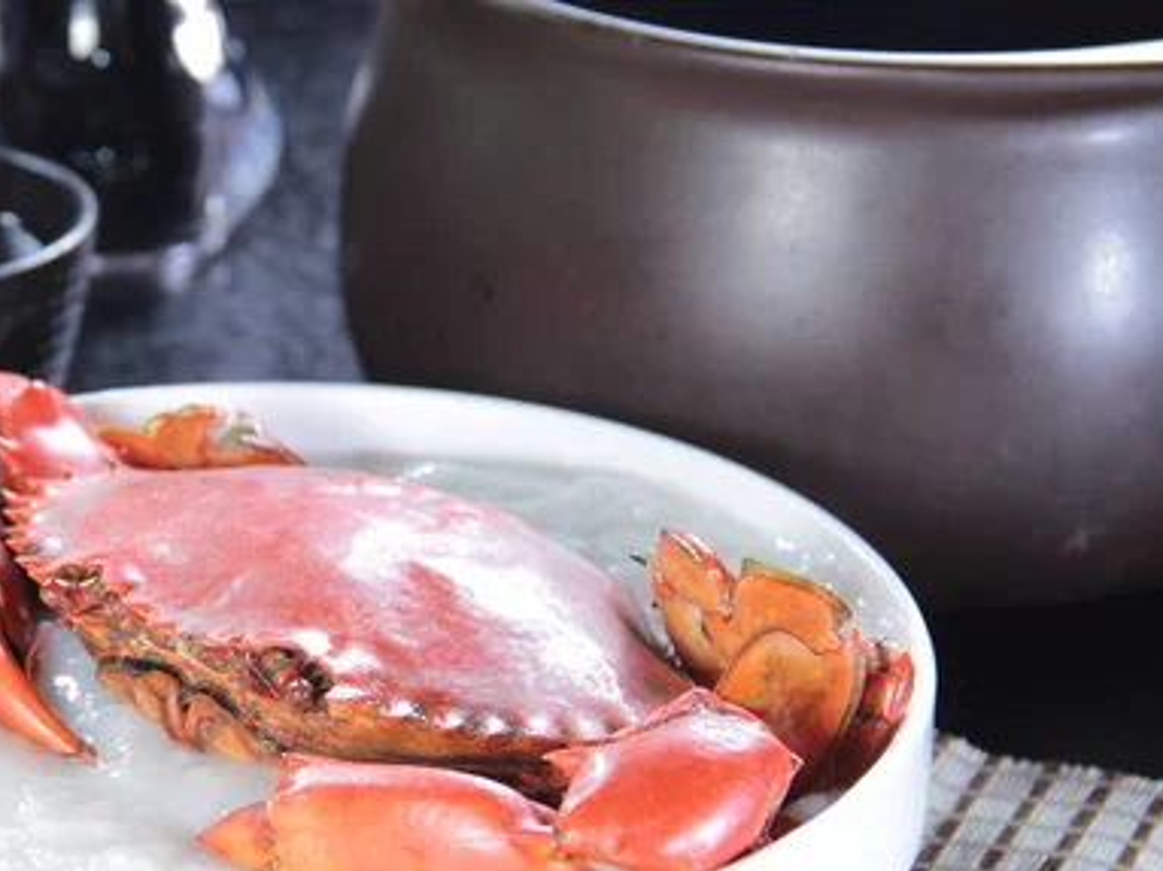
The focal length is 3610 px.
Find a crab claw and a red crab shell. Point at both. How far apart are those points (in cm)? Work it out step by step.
Crab claw: at (508, 833), depth: about 60.9 cm
Red crab shell: at (338, 617), depth: about 66.6 cm
Gap in the image plane: about 4.6 cm
Depth gap = 66.6 - 60.9 = 5.7 cm
Total distance = sqrt(gap in the image plane^2 + depth gap^2) = sqrt(4.6^2 + 5.7^2) = 7.3 cm
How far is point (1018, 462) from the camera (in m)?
0.749
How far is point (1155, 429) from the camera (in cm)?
75.0
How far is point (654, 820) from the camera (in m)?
0.606
